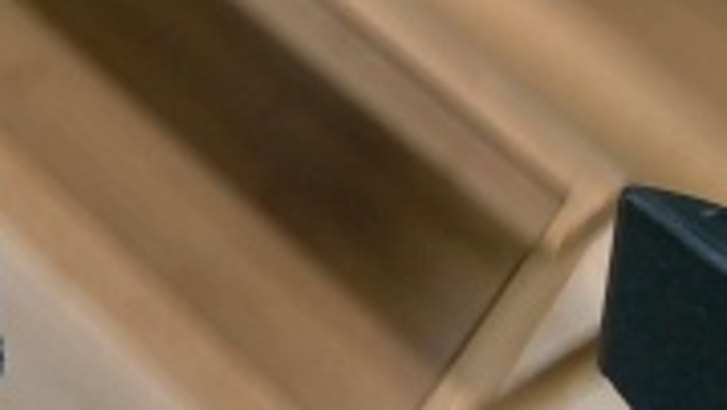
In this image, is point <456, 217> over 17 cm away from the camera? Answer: yes
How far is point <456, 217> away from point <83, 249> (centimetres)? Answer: approximately 16.1 cm
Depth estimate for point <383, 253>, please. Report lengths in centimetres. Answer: approximately 35.6 cm
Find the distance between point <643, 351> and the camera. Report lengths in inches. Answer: approximately 3.8 in
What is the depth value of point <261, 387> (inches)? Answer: approximately 11.9 in
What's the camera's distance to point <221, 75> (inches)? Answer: approximately 14.5 in
